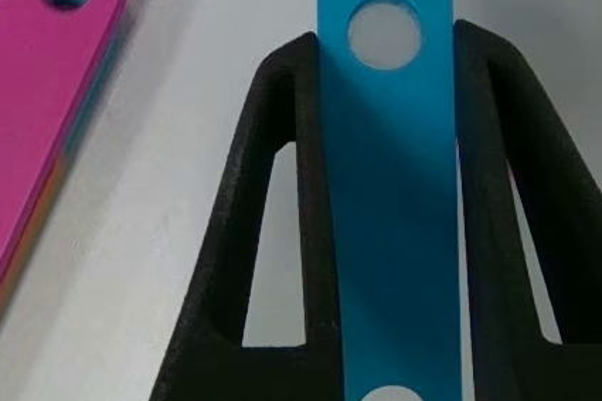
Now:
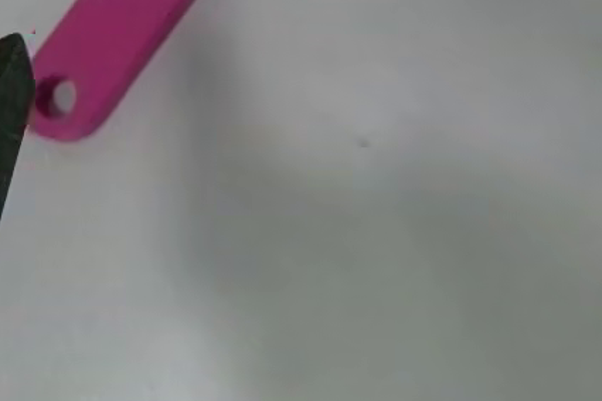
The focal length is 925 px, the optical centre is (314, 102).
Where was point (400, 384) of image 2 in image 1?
out of view
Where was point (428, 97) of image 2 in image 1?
out of view
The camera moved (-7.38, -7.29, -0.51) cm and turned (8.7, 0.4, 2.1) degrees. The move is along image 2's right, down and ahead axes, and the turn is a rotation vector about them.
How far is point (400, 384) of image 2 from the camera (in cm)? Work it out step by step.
Match in image 1: out of view, so can't triangulate
Depth by eye ≈ 17.3 cm
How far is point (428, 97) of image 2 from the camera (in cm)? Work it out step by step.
Match in image 1: out of view, so can't triangulate
Depth by eye ≈ 18.3 cm
